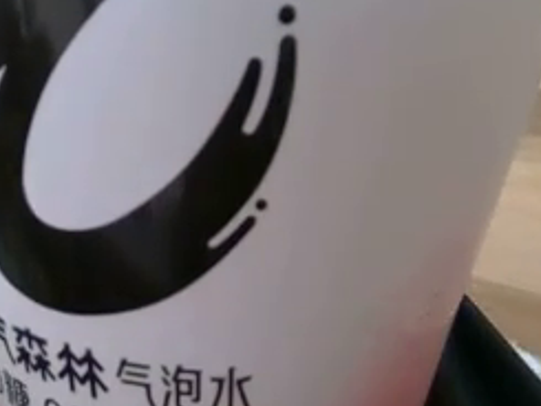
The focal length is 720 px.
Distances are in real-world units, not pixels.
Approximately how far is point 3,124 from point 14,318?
0.02 meters

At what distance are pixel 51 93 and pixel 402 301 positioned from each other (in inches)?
1.53

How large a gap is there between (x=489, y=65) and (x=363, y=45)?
0.041 feet

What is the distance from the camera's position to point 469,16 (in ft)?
0.20

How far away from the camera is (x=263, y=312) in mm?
67

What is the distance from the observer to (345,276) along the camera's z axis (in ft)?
0.22

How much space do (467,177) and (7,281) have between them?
0.04 metres

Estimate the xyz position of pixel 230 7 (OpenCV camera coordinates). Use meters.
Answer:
(-0.003, -0.014, 0.056)

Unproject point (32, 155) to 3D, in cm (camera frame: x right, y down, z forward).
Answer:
(-2.1, -0.4, 6.2)

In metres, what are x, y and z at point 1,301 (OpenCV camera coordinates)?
(-0.028, 0.010, 0.071)

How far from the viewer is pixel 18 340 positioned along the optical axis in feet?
0.24

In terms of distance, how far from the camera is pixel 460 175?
0.227 feet

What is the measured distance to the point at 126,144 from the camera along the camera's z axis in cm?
6.0

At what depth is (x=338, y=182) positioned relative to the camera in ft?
0.21

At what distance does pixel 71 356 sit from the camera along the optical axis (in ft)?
0.23

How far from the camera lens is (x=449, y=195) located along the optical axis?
7.0cm

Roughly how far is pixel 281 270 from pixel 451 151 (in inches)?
0.70
